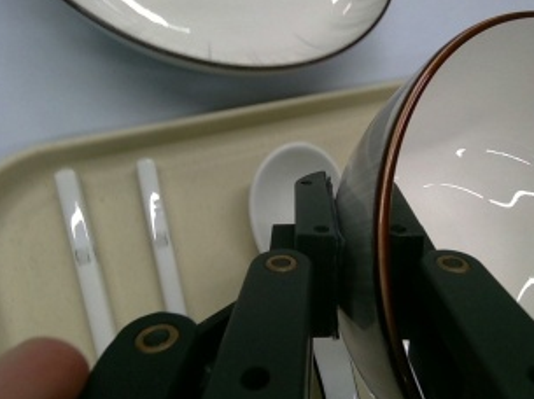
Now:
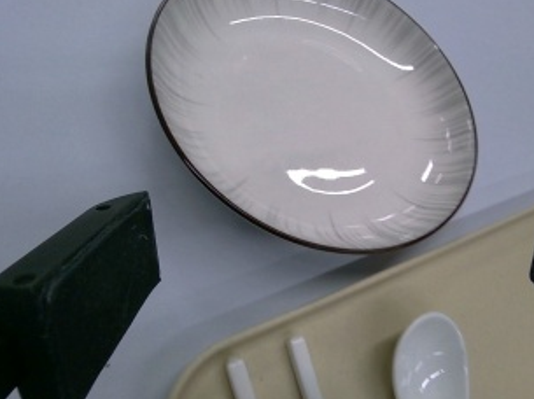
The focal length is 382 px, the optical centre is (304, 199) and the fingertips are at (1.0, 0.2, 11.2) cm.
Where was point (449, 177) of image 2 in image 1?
[359, 6]
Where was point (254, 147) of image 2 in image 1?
out of view
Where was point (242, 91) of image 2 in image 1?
out of view
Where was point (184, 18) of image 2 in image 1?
out of view
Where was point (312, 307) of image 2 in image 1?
[164, 127]
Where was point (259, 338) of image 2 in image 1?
[103, 158]
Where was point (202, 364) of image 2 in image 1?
[18, 166]
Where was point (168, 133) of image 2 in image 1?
out of view
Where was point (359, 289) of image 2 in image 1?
[227, 118]
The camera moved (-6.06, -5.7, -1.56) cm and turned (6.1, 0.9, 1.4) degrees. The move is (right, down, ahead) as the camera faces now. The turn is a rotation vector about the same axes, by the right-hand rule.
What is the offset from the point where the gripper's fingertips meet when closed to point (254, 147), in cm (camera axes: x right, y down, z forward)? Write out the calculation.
In image 1: out of view, so can't triangulate
Estimated depth ~ 19.4 cm
Right of the camera = (x - centre x) * depth / focal length = (254 - 304) * 19.4 / 382 = -2.5 cm
Down from the camera = (y - centre y) * depth / focal length = (147 - 199) * 19.4 / 382 = -2.6 cm
From the fingertips = (right, down, depth) - fingertips = (-2.5, -2.6, 19.4) - (1.0, 0.2, 11.2) = (-3.5, -2.8, 8.2) cm
Would closing now pinch that exact spot? no
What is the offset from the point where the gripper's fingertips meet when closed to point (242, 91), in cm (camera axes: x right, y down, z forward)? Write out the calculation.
In image 1: out of view, so can't triangulate
Estimated depth ~ 20.6 cm
Right of the camera = (x - centre x) * depth / focal length = (242 - 304) * 20.6 / 382 = -3.3 cm
Down from the camera = (y - centre y) * depth / focal length = (91 - 199) * 20.6 / 382 = -5.8 cm
From the fingertips = (right, down, depth) - fingertips = (-3.3, -5.8, 20.6) - (1.0, 0.2, 11.2) = (-4.3, -6.0, 9.4) cm
Would closing now pinch that exact spot? no
